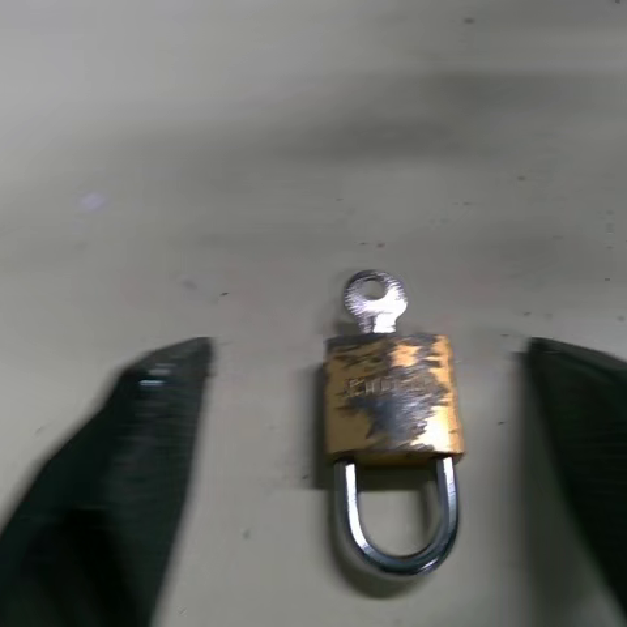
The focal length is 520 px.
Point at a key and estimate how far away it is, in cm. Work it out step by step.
Pixel: (374, 299)
Edges: (344, 301), (406, 301)
Span in pixels = 406 - 344 = 62 px
Actual span: about 1.2 cm
Depth = focal length * actual span / span in pixels = 520 * 1.2 / 62 = 10.1 cm
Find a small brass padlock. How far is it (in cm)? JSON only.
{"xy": [392, 399], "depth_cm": 8.6}
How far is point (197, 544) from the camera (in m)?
0.08
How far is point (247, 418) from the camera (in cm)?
9.3
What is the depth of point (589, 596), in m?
0.08
